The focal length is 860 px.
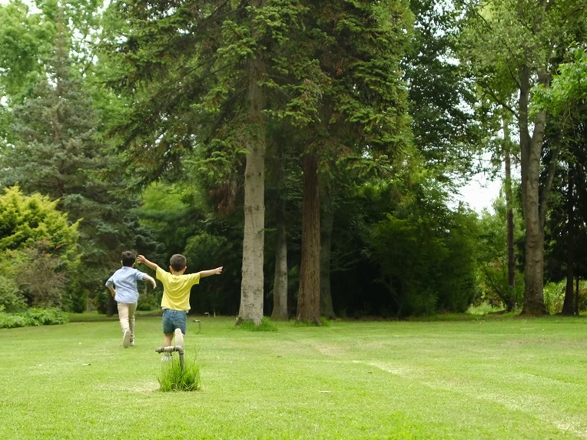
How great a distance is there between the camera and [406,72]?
37388 millimetres

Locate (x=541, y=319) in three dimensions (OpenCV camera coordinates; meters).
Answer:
(10.13, 4.06, 35.58)

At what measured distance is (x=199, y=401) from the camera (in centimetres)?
833

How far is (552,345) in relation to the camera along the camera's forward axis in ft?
62.4

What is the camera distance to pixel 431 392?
372 inches

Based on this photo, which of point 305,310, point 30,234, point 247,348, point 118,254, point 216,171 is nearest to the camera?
point 247,348

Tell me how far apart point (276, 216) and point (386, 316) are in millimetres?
10212

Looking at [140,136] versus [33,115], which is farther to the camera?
[33,115]

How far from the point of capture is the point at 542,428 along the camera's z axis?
6961mm

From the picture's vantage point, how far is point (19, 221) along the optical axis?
122 ft

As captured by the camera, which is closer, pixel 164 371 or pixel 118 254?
pixel 164 371

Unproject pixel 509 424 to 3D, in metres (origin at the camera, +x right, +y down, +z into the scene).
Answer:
(1.79, 1.69, 7.18)

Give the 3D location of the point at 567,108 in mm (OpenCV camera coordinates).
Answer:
(9979, -4059, 31824)

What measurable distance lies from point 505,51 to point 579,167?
11.8 m

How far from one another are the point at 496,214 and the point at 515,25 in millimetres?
35934

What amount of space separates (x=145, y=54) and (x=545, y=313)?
67.0 feet

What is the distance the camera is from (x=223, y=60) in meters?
26.8

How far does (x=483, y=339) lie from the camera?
21586 mm

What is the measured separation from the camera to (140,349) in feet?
53.9

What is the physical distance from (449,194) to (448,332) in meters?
20.4

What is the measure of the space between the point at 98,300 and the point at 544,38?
101 ft

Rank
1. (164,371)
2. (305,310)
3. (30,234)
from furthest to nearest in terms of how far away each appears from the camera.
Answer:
(30,234) > (305,310) > (164,371)

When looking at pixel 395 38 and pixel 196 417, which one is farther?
pixel 395 38
